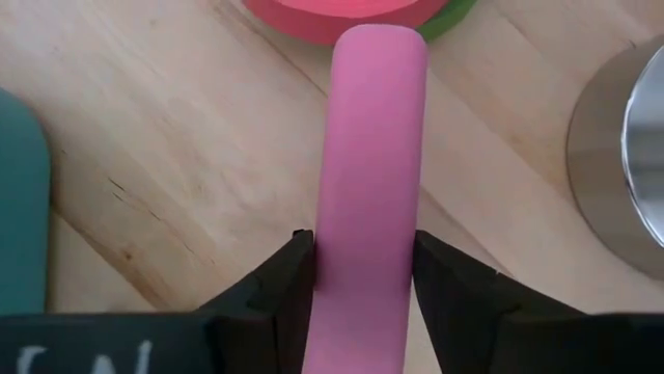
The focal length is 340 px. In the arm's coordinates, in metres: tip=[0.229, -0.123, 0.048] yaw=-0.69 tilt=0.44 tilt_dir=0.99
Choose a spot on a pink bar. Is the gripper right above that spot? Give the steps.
Pink bar: at (371, 156)
Going straight down, the gripper lands at: (365, 249)
Error right in the picture ≈ 0.001 m
Error up in the picture ≈ 0.028 m
Picture right, in the arm's axes = (cos(yaw), sin(yaw)) = (cos(-0.69), sin(-0.69)) = (0.771, -0.637)
Picture up, in the arm's axes = (-sin(yaw), cos(yaw)) = (0.637, 0.771)
Move = error right × picture right + error up × picture up = 0.001 × (0.771, -0.637) + 0.028 × (0.637, 0.771) = (0.019, 0.021) m
Target = tip + move = (0.229, -0.123) + (0.019, 0.021) = (0.248, -0.102) m
Length of the move = √(0.019² + 0.021²) = 0.028 m
Lined up (within 0.02 m)? 0.028 ≥ 0.02, so no
